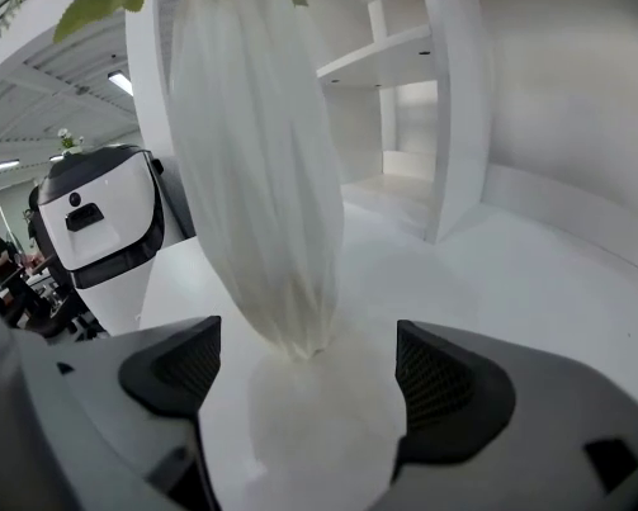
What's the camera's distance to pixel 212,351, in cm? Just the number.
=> 7.4
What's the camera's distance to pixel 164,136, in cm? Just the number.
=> 87.5
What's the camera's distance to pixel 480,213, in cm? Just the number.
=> 25.2
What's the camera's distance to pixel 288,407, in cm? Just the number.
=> 10.5
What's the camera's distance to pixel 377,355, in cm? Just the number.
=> 12.6
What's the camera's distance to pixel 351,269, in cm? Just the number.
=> 20.3
